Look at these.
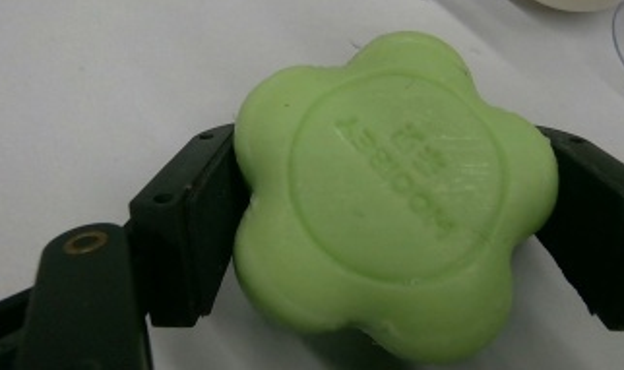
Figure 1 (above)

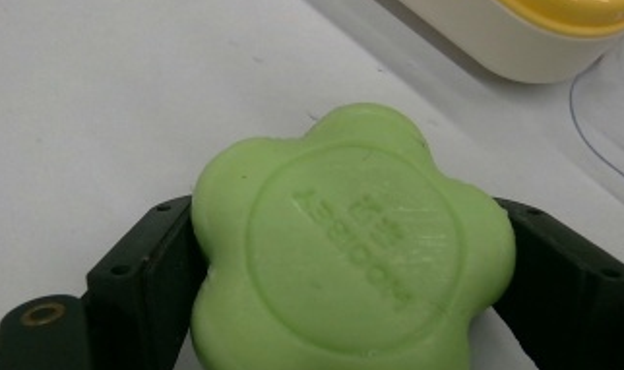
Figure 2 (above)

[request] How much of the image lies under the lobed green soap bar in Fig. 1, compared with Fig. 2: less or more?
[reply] more
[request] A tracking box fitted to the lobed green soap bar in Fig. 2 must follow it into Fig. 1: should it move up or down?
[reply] up
